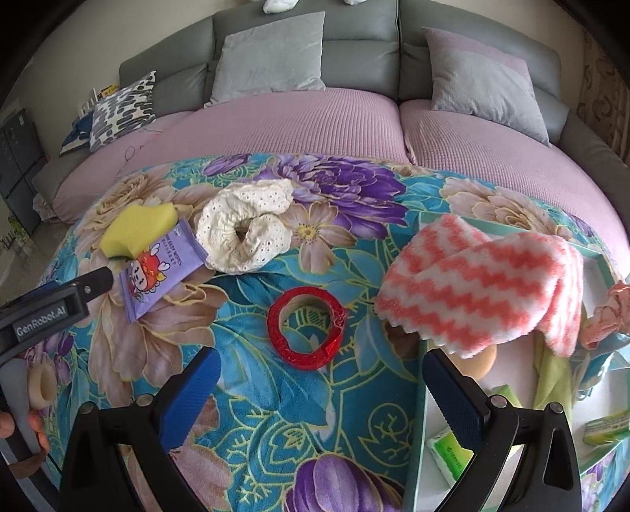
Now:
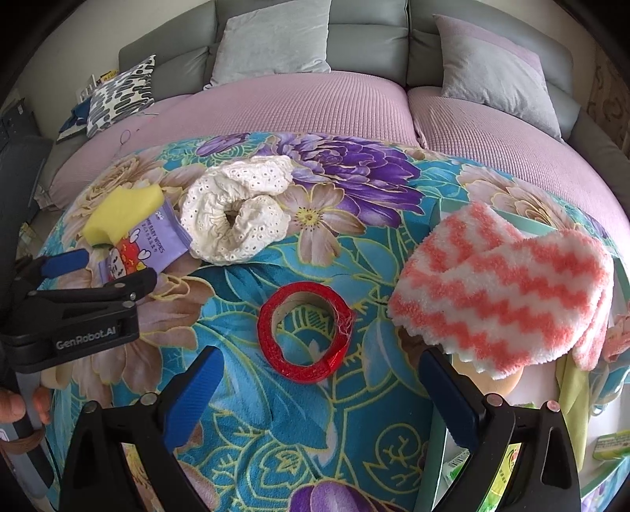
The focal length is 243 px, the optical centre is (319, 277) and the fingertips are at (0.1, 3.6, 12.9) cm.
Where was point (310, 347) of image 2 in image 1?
[311, 340]
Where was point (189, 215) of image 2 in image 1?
[202, 231]
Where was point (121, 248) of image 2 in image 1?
[142, 260]
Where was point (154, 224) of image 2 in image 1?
[173, 240]
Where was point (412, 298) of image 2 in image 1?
[392, 295]
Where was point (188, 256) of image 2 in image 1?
[204, 267]
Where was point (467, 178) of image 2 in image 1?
[450, 190]
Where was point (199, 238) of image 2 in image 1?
[212, 251]
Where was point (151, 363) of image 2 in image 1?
[171, 360]
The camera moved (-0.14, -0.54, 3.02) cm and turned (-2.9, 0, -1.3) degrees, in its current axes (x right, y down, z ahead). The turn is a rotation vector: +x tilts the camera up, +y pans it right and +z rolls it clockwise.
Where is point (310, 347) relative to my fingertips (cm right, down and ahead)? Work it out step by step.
Match in image 1: (311, 340)
Lens distortion: small
Without the rotation = (311, 340) rotated by (2.9, 0, 1.3) degrees = (310, 327)
Disparity in y = 327 - 347 = -20 px
Pixels from centre = 327 - 277 = 50 px
Depth = (focal length * move down - pixels from centre * move ahead) / disparity = (243 * (-0.54) - 50 * 3.02) / (-20) = (-131.22 - 151) / (-20) = -282.22 / (-20) = 14.1 cm
Right of the camera = (x - centre x) * depth / focal length = (310 - 319) * 14.1 / 243 = -0.5 cm
Down from the camera = (y - centre y) * depth / focal length = (347 - 277) * 14.1 / 243 = 4.1 cm
Offset = (right, down, depth) - fingertips = (-0.5, 4.1, 14.1) - (0.1, 3.6, 12.9) = (-0.6, 0.5, 1.2) cm
Would closing now pinch that exact spot? maybe
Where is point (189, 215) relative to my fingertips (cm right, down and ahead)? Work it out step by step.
Match in image 1: (202, 231)
Lens distortion: too large to triangulate
Depth by eye: about 16.3 cm
Right of the camera: about -10.0 cm
Down from the camera: about -4.8 cm
Offset = (right, down, depth) - fingertips = (-10.0, -4.8, 16.3) - (0.1, 3.6, 12.9) = (-10.1, -8.4, 3.4) cm
Would closing now pinch that exact spot? no
